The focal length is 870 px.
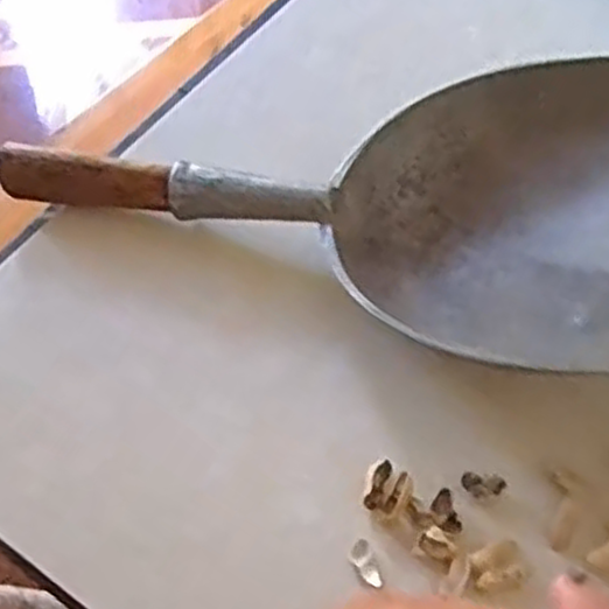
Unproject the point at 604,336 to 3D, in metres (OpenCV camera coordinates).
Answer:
(0.147, 0.016, 0.425)

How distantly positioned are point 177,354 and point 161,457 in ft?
0.182

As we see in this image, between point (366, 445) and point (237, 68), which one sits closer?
point (366, 445)

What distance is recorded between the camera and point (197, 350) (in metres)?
0.448

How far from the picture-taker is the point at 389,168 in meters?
0.487

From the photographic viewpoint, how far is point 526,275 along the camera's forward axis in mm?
462

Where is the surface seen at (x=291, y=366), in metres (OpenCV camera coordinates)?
(-0.007, 0.032, 0.440)

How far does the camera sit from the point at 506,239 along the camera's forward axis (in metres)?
0.476

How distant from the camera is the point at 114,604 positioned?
1.276ft

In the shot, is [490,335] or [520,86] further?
[520,86]

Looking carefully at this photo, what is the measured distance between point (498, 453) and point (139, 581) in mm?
181

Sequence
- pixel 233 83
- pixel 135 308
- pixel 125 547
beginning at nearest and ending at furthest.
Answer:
pixel 125 547, pixel 135 308, pixel 233 83

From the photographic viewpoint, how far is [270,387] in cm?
43.7

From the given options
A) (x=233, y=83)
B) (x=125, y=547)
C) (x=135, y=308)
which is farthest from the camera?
(x=233, y=83)

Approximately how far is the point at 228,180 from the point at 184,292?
64 mm

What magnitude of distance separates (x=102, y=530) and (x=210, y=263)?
0.148 metres

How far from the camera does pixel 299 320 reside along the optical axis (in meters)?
0.450

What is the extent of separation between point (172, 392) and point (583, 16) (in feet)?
1.242

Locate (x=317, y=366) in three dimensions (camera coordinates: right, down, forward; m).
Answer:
(0.007, 0.032, 0.439)

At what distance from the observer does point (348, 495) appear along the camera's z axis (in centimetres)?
40.9

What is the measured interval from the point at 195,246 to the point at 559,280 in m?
0.194

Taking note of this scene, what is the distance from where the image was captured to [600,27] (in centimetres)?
58.4

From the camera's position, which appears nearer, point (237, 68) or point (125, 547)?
point (125, 547)
